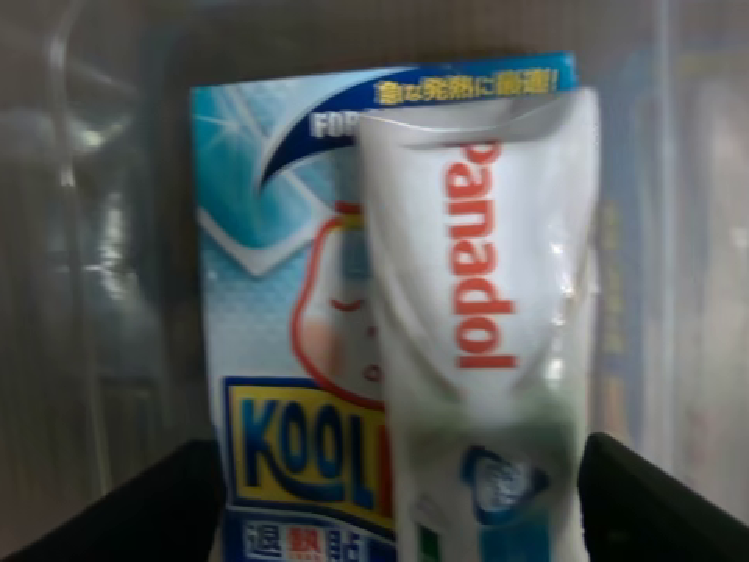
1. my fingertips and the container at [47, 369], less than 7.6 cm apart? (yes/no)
no
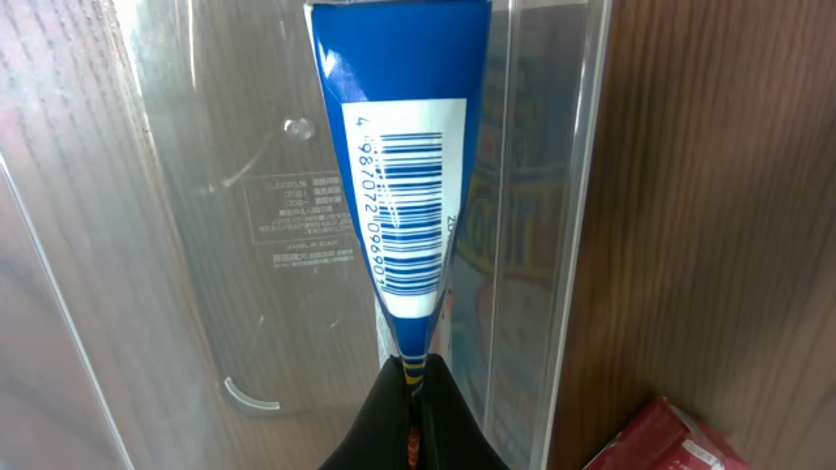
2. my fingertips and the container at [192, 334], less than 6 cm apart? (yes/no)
no
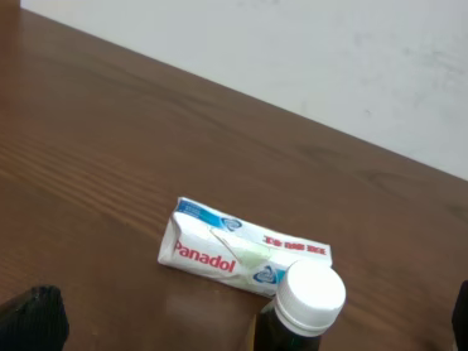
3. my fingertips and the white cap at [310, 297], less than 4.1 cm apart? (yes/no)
no
